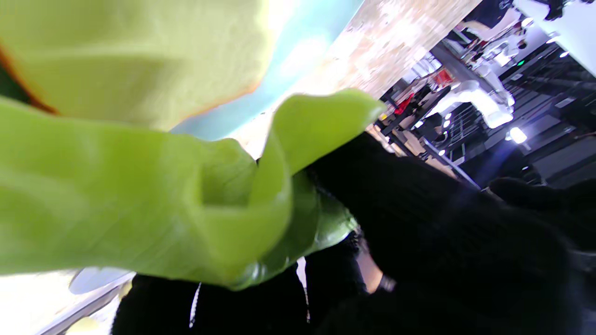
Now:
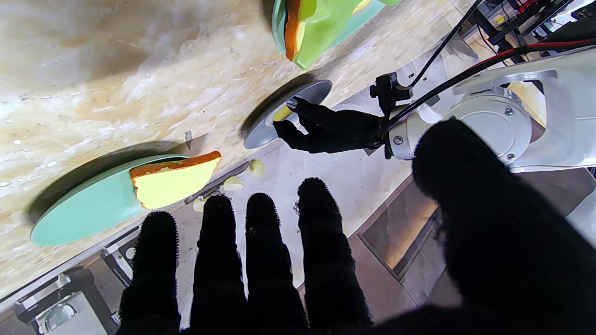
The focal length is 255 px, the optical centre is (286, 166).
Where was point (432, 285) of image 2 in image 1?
out of view
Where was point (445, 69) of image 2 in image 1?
hidden
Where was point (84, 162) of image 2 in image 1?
out of view
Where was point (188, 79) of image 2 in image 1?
out of view
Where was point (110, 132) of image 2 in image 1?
out of view
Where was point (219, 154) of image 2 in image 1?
out of view
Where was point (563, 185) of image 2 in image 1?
hidden
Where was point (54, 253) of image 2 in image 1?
out of view
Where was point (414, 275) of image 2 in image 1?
out of view
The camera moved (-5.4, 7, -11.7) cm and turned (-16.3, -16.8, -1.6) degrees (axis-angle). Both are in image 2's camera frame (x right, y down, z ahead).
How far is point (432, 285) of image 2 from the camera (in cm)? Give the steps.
Same point in image 1: out of view, so can't triangulate
Estimated depth ≈ 65.9 cm
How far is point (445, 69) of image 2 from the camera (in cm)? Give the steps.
Same point in image 1: hidden, so can't triangulate
Estimated depth ≈ 91.1 cm
